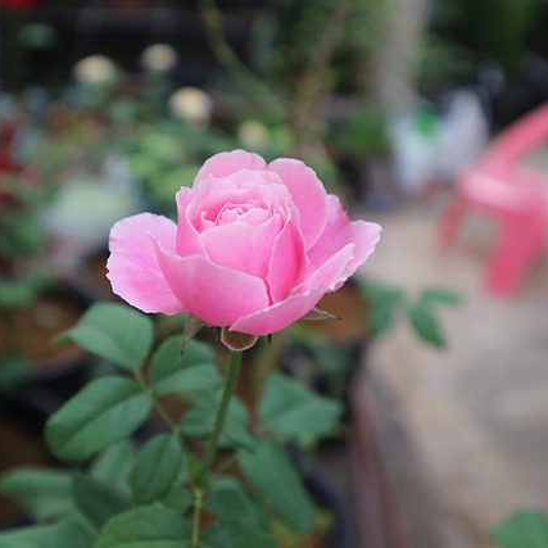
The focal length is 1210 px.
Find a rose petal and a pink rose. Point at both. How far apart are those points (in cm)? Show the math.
Rose petal: pixel (297, 300), depth ≈ 35.0 cm
Pink rose: pixel (240, 245), depth ≈ 36.1 cm
Difference across the image ≈ 2.3 cm
Depth difference = 36.1 - 35.0 = 1.1 cm
Total distance = √(difference across the image² + depth difference²) = √(2.3² + 1.1²) = 2.5 cm
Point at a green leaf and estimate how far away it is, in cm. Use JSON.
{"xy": [96, 417], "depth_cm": 43.0}
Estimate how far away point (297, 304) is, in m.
0.352
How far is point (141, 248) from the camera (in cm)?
38.3
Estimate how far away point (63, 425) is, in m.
0.426
